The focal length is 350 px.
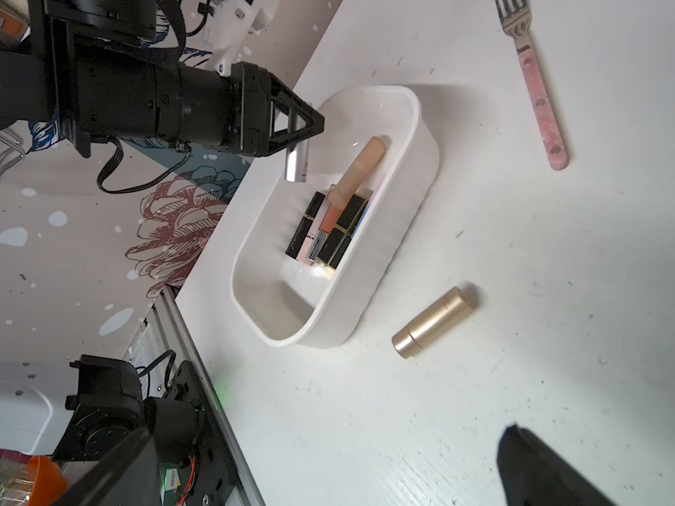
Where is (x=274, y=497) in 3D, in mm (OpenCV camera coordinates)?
(-58, 206, 326)

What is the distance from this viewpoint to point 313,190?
42.4cm

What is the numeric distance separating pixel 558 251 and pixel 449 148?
0.449 ft

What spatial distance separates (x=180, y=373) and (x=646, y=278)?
509 millimetres

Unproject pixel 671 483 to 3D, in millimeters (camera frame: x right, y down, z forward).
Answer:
(159, 102, 176)

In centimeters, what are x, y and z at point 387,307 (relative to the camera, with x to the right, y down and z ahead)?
(4.4, 4.4, 31.8)

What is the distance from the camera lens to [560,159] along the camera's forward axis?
25.9cm

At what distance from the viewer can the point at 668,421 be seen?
18.4 centimetres

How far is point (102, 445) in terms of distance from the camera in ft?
1.063

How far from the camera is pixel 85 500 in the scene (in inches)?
2.77

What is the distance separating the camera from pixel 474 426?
238mm

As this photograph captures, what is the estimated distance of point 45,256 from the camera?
54.8cm

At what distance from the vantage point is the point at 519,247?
0.859 ft

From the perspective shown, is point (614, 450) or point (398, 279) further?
point (398, 279)

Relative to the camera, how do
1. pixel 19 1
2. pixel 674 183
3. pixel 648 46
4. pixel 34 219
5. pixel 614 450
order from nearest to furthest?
pixel 614 450, pixel 674 183, pixel 648 46, pixel 19 1, pixel 34 219

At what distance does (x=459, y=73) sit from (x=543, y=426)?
0.307 m

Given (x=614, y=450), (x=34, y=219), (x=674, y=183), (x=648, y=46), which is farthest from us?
(x=34, y=219)

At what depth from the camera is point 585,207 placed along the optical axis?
0.797ft

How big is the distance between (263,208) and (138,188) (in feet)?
1.022

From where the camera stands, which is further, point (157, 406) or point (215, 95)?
point (157, 406)

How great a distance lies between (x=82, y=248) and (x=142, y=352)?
0.192 m

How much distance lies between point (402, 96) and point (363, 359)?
21.8cm

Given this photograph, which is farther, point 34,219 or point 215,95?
point 34,219
